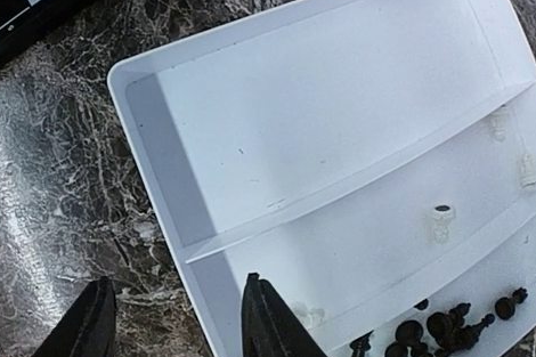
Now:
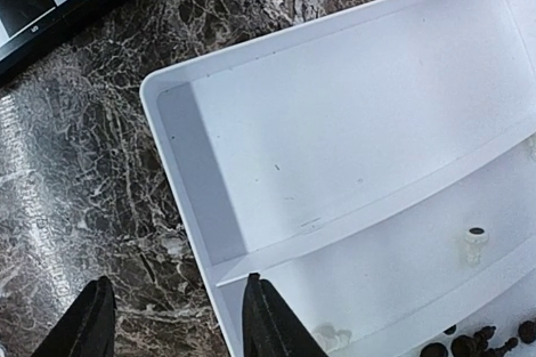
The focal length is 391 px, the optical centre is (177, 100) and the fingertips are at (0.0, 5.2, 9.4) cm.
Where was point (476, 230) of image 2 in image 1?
[442, 207]
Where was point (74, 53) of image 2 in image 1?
[48, 50]
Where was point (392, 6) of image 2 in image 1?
out of view
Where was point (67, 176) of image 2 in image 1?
[43, 166]
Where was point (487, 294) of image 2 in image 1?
[457, 271]
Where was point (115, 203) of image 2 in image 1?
[89, 190]
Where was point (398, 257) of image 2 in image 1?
[366, 234]
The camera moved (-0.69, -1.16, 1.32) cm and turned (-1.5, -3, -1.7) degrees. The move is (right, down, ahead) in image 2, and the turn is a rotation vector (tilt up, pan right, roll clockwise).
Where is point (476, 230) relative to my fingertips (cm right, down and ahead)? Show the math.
In image 1: (442, 207)
Lens distortion: too large to triangulate
Estimated depth ≈ 18.1 cm
Right of the camera ≈ 18.2 cm
Down from the camera ≈ 7.9 cm
Offset = (right, down, depth) - fingertips = (18.2, 7.9, 18.1) - (0.0, 5.2, 9.4) = (18.2, 2.7, 8.7) cm
Is that point where the fingertips would close? no
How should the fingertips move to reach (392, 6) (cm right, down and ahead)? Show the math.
In image 1: out of view, so can't triangulate
Estimated depth ≈ 19.1 cm
Right of the camera ≈ 12.0 cm
Down from the camera ≈ -5.2 cm
Offset = (right, down, depth) - fingertips = (12.0, -5.2, 19.1) - (0.0, 5.2, 9.4) = (12.0, -10.4, 9.7) cm
Is that point where the fingertips would close? no
